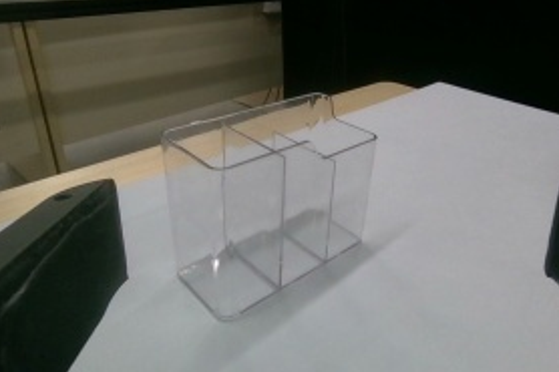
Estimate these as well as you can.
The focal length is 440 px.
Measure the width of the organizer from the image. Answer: 13.1 cm
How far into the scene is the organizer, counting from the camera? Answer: 23.6 cm
